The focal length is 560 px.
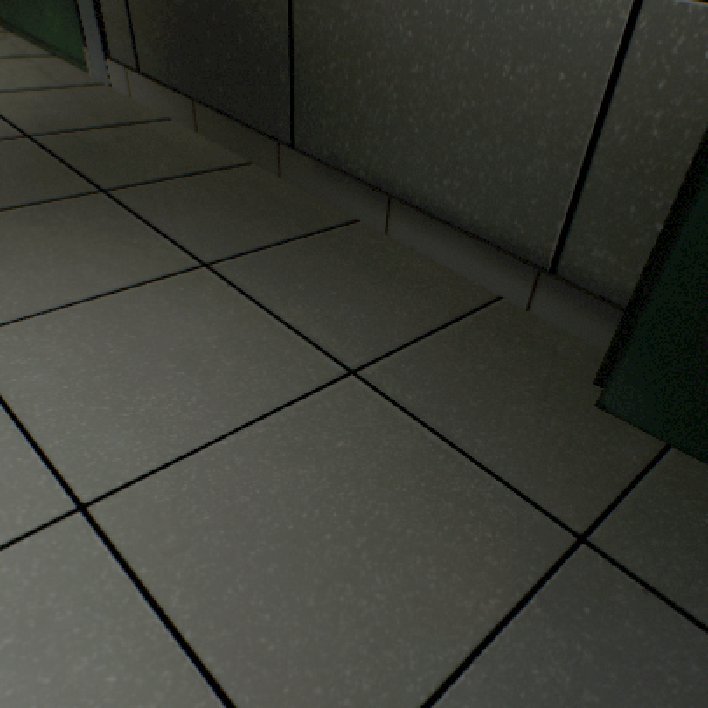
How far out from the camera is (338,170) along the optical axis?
1637 millimetres

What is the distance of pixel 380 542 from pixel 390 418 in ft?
0.85

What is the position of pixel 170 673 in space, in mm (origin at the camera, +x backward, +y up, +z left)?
(-594, -356, 203)

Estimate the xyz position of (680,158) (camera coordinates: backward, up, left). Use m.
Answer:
(-0.98, 0.33, -0.57)

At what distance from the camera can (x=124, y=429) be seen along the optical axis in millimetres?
903

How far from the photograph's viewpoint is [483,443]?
0.93 meters

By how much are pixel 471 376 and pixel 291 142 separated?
3.40ft

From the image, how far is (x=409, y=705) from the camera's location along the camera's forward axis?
1.88 feet

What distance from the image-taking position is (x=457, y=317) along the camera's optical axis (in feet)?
4.10

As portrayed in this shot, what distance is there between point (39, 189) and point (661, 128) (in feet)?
4.91

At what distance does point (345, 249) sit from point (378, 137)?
29 cm

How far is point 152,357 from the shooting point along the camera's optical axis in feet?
3.47

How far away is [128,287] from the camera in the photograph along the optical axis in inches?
49.2

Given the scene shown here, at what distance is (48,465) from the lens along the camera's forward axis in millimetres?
832

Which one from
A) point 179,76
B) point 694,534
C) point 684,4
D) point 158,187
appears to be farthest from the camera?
point 179,76

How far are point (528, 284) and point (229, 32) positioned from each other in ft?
3.93

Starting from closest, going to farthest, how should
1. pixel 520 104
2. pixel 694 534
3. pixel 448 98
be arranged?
pixel 694 534 < pixel 520 104 < pixel 448 98

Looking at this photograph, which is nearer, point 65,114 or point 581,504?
point 581,504

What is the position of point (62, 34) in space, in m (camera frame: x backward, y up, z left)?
(-2.64, 1.31, 1.21)

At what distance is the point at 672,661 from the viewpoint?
2.05ft

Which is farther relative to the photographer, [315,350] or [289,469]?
[315,350]

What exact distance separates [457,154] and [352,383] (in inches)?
24.8

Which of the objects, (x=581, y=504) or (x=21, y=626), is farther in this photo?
(x=581, y=504)
